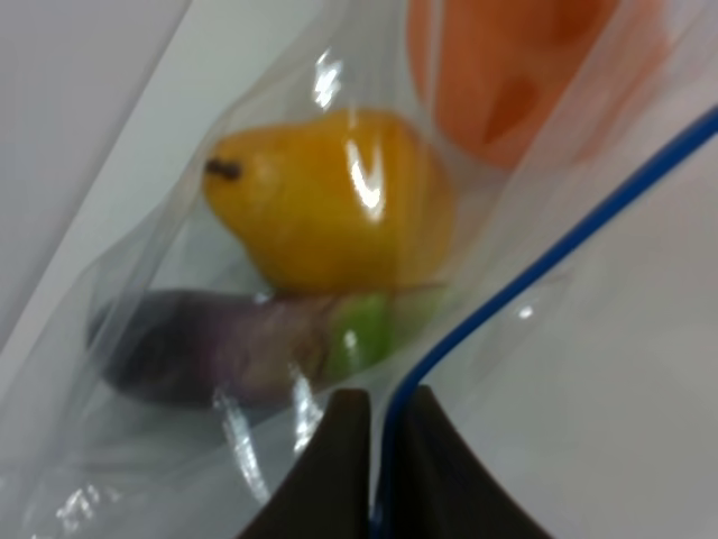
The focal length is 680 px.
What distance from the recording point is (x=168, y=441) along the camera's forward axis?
0.890ft

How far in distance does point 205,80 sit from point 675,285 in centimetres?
22.8

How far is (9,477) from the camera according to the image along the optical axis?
0.300 metres

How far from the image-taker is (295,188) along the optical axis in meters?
0.211

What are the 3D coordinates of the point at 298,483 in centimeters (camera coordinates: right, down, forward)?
(-0.9, 2.8, 9.0)

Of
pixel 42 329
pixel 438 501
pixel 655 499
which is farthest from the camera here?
pixel 42 329

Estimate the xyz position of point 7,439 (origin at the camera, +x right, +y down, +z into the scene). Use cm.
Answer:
(-16.4, 7.6, 31.5)

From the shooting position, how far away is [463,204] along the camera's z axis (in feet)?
0.798

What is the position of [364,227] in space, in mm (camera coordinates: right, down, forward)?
(0, -15, 213)

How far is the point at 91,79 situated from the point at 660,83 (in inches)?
11.10

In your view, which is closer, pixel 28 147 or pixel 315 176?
pixel 315 176

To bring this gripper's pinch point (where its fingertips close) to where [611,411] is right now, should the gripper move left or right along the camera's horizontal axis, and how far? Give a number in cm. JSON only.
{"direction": "right", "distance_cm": 6.0}

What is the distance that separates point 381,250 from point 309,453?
4.90 inches

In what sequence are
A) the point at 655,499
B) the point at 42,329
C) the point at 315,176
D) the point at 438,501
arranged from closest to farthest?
the point at 438,501 → the point at 655,499 → the point at 315,176 → the point at 42,329

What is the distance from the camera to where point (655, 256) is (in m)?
0.183

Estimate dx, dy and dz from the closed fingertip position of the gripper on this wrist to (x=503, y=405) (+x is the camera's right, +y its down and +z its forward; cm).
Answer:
(3.5, 0.7, 6.6)

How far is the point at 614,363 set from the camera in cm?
17.9

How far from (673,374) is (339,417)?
0.339 ft

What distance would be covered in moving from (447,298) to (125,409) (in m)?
0.145

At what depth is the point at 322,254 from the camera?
0.218 meters

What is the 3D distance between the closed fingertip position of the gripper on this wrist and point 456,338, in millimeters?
110

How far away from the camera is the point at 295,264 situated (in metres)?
0.224

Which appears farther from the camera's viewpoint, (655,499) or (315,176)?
(315,176)

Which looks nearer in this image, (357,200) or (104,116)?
(357,200)

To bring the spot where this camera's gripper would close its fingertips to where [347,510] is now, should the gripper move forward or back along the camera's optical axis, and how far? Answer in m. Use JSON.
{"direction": "back", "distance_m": 0.040}

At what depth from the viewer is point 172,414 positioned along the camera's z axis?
0.889 ft

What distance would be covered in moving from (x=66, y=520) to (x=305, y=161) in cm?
18.9
